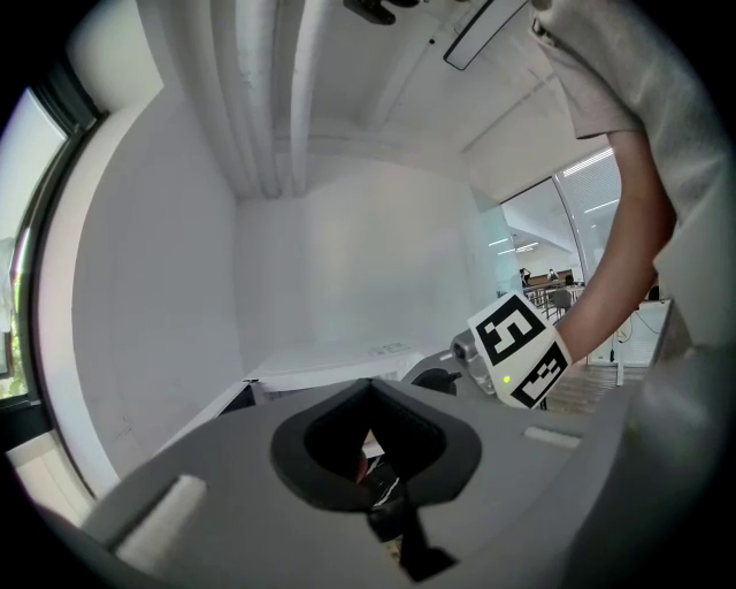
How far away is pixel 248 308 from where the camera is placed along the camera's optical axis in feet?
3.376

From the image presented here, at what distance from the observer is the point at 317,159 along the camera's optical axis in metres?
1.324

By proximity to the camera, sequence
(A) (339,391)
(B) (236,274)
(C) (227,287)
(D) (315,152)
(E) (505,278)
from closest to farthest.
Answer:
(A) (339,391) → (C) (227,287) → (B) (236,274) → (D) (315,152) → (E) (505,278)

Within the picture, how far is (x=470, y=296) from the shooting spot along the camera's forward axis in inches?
62.69

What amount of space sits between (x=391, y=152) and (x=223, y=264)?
7.006 ft

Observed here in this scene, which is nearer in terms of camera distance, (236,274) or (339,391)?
(339,391)

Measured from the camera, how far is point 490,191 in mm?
2111

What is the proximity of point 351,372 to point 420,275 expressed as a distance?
125.2 cm

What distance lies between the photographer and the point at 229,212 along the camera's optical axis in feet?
3.138

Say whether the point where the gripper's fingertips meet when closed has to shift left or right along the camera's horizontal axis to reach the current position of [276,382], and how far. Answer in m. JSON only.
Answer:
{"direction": "left", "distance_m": 0.181}

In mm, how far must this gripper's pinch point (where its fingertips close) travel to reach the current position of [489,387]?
108

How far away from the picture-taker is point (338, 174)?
4.441 ft

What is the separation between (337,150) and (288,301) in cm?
169.6

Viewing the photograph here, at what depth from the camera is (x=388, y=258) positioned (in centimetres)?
136.5

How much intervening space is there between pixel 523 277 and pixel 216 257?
16.547 feet

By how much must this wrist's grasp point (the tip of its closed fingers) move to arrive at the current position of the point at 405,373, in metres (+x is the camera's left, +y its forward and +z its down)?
(-0.070, 0.230, 0.115)

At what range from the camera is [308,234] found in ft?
3.960

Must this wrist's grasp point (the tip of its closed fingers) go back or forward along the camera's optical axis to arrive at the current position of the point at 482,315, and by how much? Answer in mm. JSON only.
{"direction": "forward", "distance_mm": 46}

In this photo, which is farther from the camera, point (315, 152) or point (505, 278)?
point (505, 278)

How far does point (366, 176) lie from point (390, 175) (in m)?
0.264

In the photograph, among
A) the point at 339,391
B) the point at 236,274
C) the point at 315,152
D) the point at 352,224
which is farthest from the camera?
the point at 315,152

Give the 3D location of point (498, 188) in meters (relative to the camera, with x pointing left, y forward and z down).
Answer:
(-1.937, 1.990, -1.566)

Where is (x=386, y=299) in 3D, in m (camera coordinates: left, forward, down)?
(-0.142, 1.314, 0.051)

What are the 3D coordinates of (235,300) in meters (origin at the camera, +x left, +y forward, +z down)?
(0.900, 1.006, 0.053)

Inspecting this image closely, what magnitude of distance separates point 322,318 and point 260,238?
0.731 m

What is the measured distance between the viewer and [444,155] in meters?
2.082

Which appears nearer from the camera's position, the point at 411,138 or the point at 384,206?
the point at 384,206
